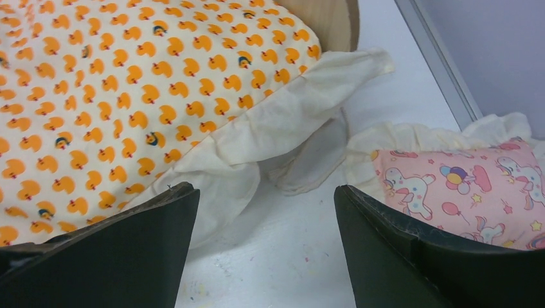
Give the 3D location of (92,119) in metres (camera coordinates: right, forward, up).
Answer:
(-0.158, 0.246, 0.030)

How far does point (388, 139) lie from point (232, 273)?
0.261 m

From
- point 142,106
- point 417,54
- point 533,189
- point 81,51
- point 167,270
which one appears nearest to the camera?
point 167,270

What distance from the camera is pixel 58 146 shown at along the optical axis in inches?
9.17

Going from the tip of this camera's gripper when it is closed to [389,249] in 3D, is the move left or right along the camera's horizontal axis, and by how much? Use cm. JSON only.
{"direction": "right", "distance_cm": 3.9}

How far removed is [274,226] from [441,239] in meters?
0.302

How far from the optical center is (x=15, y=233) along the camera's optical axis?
23.0 centimetres

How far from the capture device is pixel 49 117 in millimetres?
245

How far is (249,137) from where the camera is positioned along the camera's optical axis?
0.259 meters

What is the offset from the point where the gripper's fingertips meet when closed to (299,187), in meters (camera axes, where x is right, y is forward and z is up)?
(0.043, 0.228, -0.027)

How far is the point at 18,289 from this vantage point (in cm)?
4.8

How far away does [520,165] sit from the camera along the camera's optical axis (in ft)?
1.026

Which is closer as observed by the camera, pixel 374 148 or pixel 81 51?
pixel 81 51

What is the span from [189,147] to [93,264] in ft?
0.652

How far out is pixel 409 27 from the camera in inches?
18.12

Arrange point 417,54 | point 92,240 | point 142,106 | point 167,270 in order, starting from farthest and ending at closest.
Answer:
point 417,54
point 142,106
point 167,270
point 92,240

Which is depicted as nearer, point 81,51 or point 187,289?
point 81,51

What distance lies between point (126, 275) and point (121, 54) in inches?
8.64

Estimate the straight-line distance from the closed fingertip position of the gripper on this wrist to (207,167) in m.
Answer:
0.111

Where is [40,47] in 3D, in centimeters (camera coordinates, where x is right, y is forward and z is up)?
(-21.1, 25.3, 9.8)

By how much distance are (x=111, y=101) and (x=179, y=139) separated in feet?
0.214

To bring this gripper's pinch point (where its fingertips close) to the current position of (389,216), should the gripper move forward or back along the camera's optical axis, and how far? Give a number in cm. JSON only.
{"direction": "back", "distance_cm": 5.4}

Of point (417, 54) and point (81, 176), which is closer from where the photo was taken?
point (81, 176)

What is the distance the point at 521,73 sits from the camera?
36.5 centimetres

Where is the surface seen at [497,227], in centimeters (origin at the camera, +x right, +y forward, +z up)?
(24.1, 29.3, -7.9)

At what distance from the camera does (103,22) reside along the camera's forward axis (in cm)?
24.9

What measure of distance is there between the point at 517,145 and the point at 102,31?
47.0 centimetres
